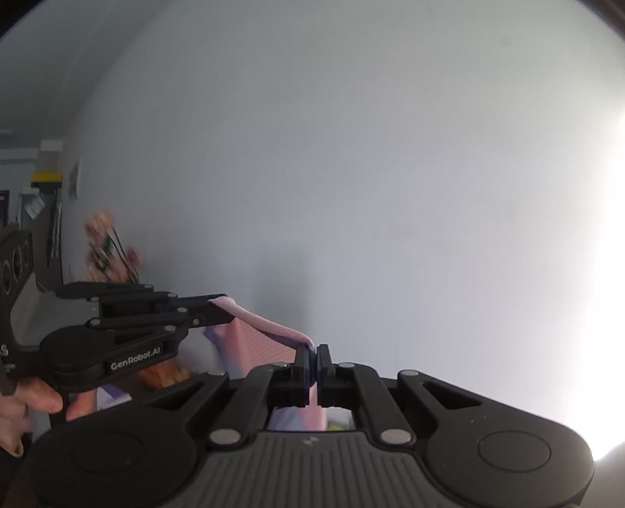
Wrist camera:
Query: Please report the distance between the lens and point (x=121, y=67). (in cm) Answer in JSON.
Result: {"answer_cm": 118.2}
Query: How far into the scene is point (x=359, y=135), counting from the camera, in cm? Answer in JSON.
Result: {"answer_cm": 53.0}
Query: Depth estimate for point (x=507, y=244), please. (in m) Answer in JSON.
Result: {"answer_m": 0.421}
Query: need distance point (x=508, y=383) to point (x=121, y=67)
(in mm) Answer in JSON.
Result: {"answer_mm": 2373}
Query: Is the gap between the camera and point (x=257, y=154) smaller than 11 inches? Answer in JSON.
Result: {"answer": false}
